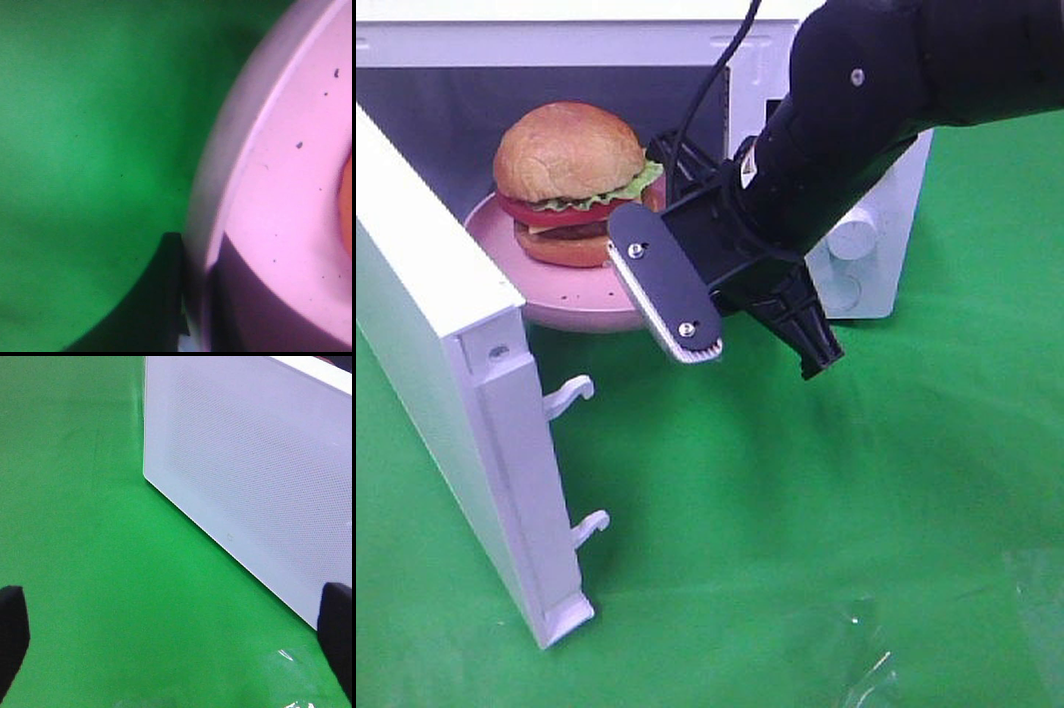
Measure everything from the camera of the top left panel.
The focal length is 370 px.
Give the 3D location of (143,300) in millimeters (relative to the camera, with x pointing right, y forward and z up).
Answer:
(-7, 77, -26)

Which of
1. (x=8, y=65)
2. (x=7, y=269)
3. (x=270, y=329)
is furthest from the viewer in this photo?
(x=7, y=269)

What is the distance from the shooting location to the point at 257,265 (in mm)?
131

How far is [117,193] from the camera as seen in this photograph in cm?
21.7

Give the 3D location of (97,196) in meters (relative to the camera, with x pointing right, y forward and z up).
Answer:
(-0.045, 0.212, -0.012)

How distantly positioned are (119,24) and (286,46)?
0.128 meters

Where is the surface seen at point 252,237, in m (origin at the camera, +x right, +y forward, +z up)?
(0.026, 0.127, -0.021)

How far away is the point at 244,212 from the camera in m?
0.122

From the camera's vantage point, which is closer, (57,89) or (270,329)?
(270,329)

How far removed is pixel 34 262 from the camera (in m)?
0.207

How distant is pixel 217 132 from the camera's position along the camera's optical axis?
0.094 m

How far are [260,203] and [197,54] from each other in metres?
0.121

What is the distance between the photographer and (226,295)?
8.0cm

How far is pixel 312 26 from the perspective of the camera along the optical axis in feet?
0.255

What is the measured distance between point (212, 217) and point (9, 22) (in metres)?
0.136

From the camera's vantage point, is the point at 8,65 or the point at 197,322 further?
the point at 8,65

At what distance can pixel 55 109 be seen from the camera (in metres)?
0.185

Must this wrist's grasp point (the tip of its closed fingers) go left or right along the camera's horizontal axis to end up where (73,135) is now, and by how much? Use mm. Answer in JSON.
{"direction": "left", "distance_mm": 57}

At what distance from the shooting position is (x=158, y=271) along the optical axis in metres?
0.089

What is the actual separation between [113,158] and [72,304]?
94 mm

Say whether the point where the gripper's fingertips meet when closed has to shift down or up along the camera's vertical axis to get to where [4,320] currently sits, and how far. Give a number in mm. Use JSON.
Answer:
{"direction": "down", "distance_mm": 53}

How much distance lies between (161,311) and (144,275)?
0.016 metres

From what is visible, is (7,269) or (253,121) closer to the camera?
(253,121)

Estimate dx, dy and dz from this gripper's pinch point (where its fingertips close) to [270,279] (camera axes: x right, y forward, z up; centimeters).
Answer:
(3.1, 1.5, -1.1)

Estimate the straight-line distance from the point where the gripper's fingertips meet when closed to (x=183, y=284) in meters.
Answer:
0.019

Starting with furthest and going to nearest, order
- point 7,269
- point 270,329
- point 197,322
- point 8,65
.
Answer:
point 7,269 → point 8,65 → point 197,322 → point 270,329

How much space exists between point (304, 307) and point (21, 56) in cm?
16.4
